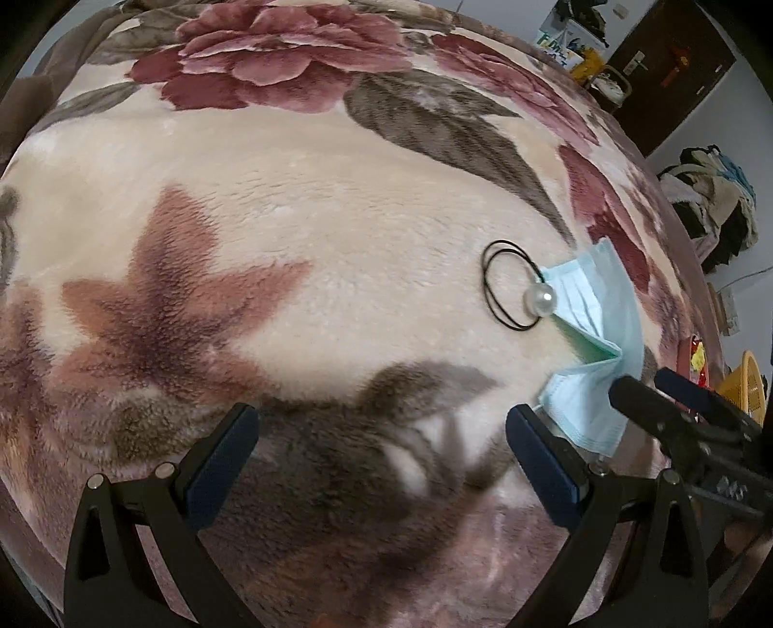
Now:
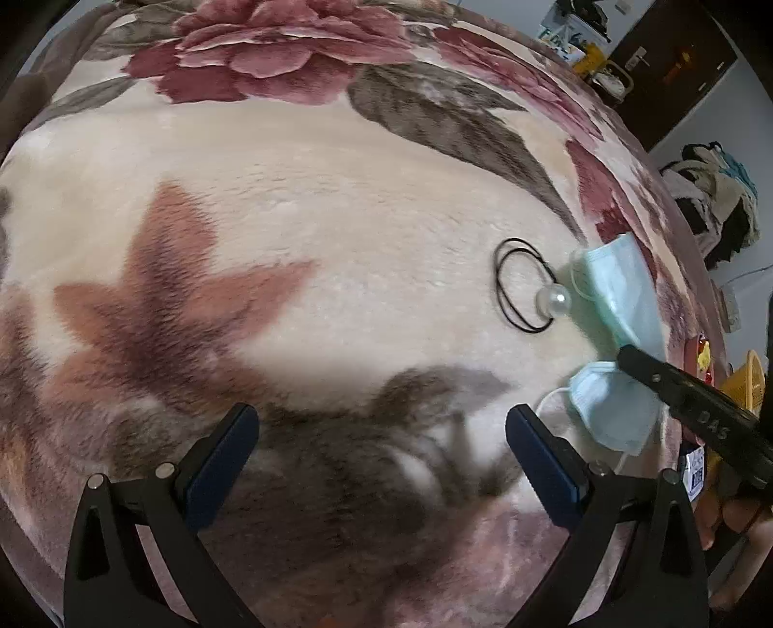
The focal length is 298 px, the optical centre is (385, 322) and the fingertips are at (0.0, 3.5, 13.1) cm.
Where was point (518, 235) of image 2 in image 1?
[505, 238]
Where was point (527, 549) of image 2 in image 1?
[515, 544]
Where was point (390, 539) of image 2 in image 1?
[376, 526]
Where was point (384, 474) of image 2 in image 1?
[371, 463]
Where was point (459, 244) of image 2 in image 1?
[446, 246]
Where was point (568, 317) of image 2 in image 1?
[554, 316]
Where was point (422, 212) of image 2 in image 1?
[410, 216]
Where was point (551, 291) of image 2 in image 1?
[538, 290]
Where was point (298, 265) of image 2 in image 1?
[293, 266]
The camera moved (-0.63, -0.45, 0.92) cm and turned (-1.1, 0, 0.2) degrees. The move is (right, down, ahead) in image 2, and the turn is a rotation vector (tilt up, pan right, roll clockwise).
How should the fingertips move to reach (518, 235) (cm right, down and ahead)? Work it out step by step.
Same point in image 1: (505, 238)
Lens distortion: too large to triangulate
Depth by eye: about 18.7 cm
Right of the camera: about 9.2 cm
Down from the camera: about -6.0 cm
Offset = (right, down, depth) - fingertips = (9.2, -6.0, 18.7) - (0.0, 3.5, 13.1) = (9.2, -9.5, 5.6) cm
Between the fingers? no
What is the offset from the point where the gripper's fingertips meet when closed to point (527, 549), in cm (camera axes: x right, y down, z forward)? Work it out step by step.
Same point in image 1: (515, 544)
Lens distortion: too large to triangulate
Depth by eye: about 12.8 cm
Right of the camera: about 8.7 cm
Down from the camera: about 14.0 cm
Offset = (right, down, depth) - fingertips = (8.7, 14.0, 12.8) - (0.0, 3.5, 13.1) = (8.7, 10.5, -0.3) cm
Between the fingers? no
